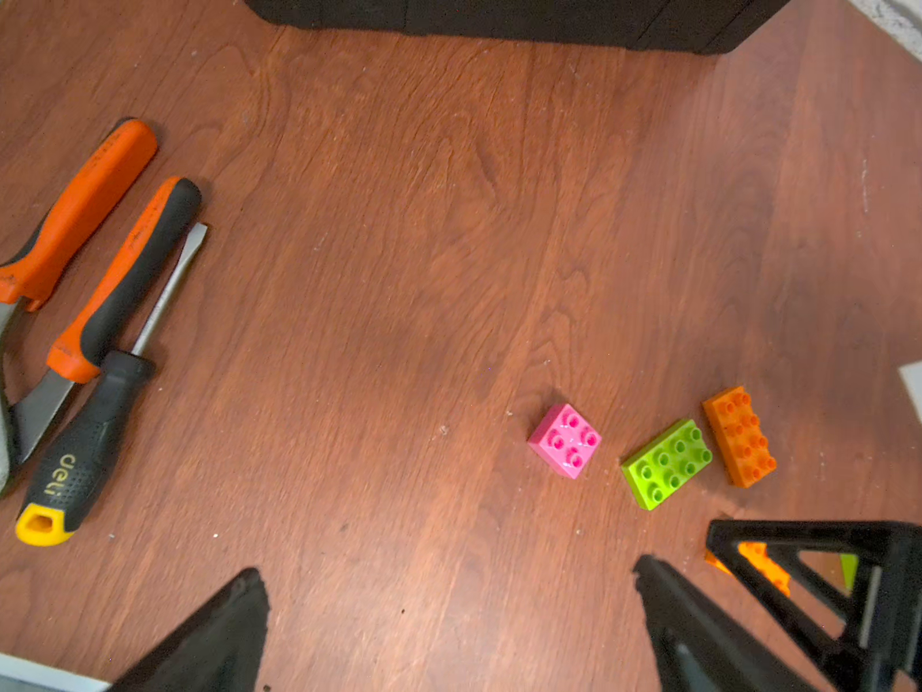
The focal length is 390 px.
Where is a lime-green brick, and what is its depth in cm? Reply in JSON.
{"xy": [668, 462], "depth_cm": 27.7}
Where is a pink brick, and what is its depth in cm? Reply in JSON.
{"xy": [564, 440], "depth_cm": 24.5}
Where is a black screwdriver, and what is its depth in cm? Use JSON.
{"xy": [76, 467], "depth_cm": 17.6}
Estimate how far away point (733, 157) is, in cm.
34.4
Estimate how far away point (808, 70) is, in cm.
38.7
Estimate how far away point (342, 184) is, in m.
0.248
